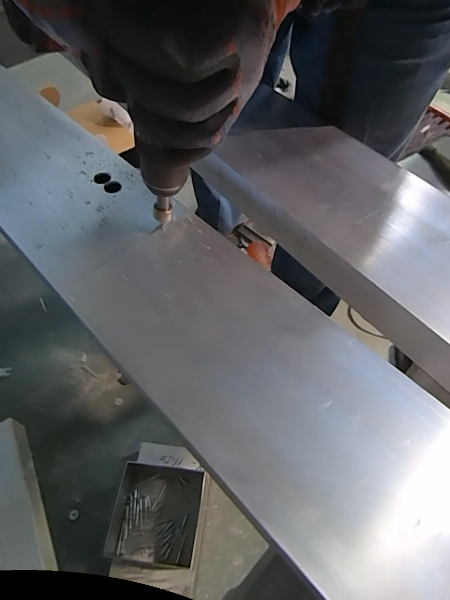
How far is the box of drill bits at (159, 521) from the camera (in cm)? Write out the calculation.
Endpoints: (161, 465), (145, 567)
Real size ≈ 19.5 cm
Apparent size = √((161 - 145)² + (567 - 465)²) = 103 px
Focal length ≈ 380 px
Depth = focal length × real size / apparent size = 380 × 19.5 / 103 = 71.9 cm
